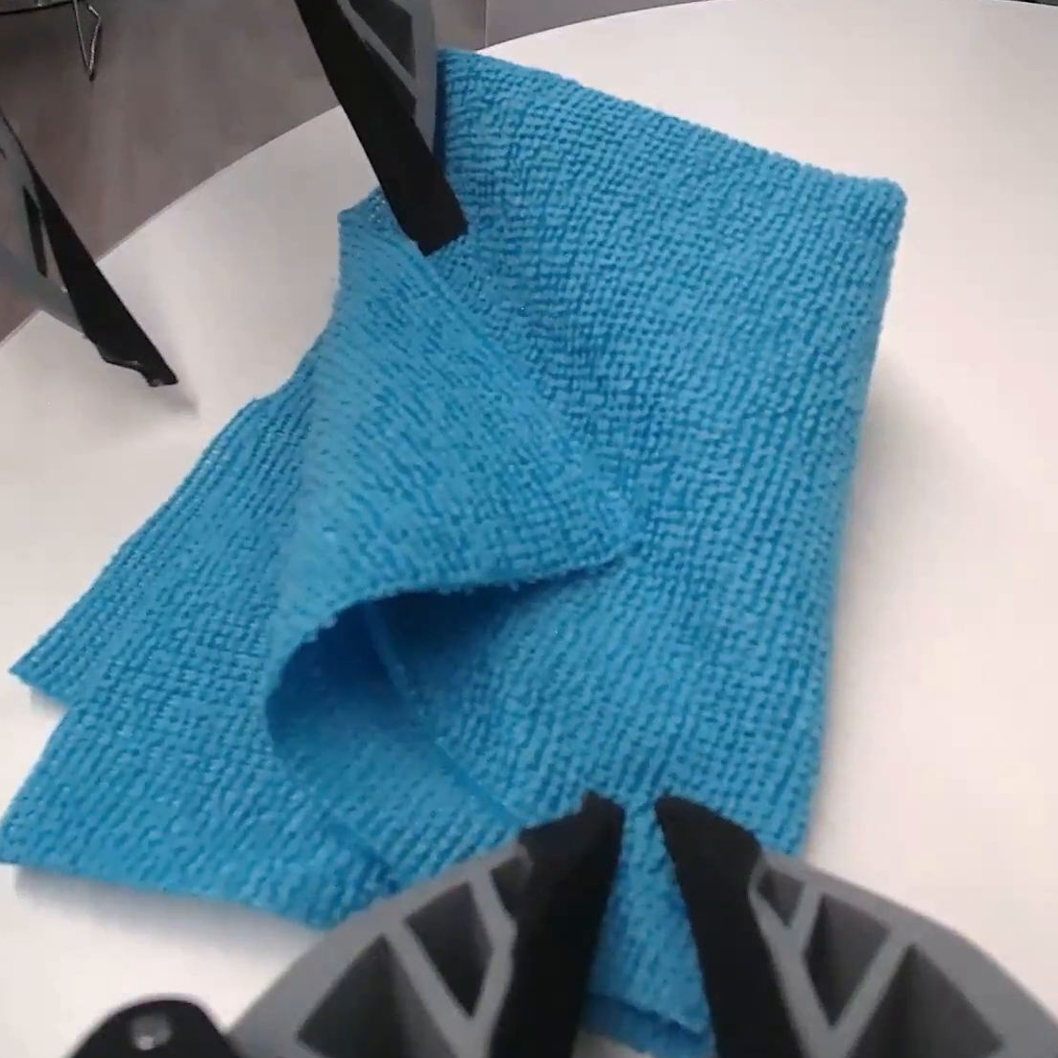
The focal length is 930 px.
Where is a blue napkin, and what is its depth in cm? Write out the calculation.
Position in the image: (628, 418)
Opposite edges: (206, 447), (833, 634)
Size in pixels = √((833 - 206)² + (634 - 447)²) = 654 px
Actual size ≈ 11.0 cm
Distance from the camera = focal length · actual size / size in pixels = 930 · 11.0 / 654 = 15.6 cm
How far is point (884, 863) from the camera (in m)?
0.12
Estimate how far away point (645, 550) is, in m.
0.14
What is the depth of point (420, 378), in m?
0.15
